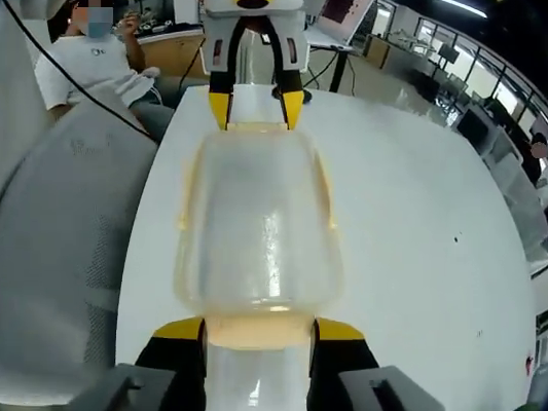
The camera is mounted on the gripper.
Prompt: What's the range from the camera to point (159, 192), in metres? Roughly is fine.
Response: 0.30 m

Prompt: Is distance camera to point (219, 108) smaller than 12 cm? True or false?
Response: False

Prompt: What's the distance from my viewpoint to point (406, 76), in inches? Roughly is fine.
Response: 139 in

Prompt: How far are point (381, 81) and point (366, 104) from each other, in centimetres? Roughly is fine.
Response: 366 cm

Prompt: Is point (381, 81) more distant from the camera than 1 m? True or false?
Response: True

